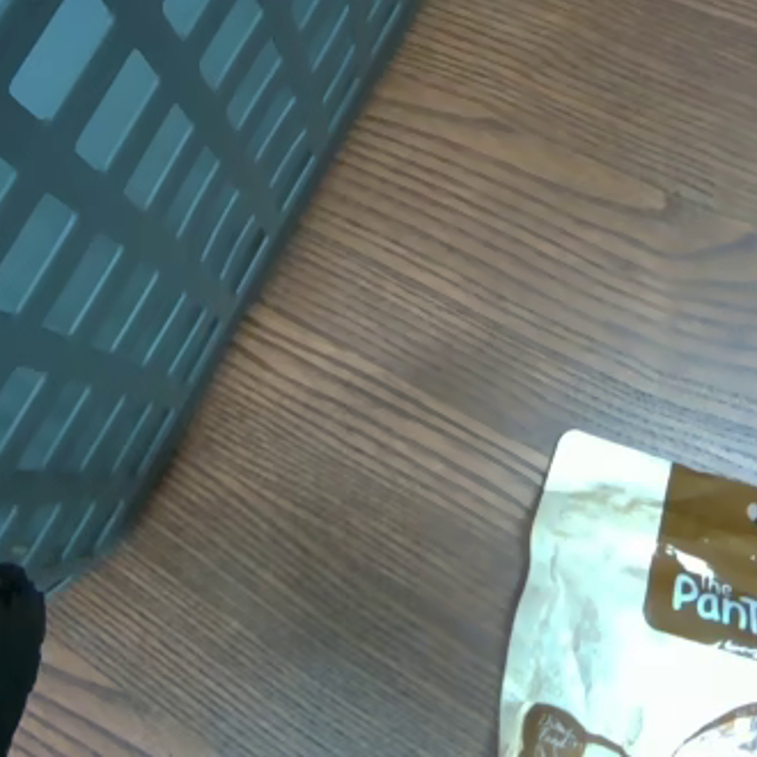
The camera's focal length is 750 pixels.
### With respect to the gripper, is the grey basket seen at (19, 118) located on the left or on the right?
Left, judging by the image.

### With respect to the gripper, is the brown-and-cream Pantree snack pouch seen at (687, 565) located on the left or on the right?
Right, judging by the image.

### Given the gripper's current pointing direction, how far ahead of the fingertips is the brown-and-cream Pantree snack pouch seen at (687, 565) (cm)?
About 13.3 cm along the axis.

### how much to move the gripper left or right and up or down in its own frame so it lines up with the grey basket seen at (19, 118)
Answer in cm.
You'd move 7.5 cm left and 5.0 cm up.

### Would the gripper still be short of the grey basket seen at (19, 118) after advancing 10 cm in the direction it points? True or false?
False.

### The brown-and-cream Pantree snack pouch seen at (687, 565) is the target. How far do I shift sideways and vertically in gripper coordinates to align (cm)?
Move 9.4 cm right and 11.4 cm down.

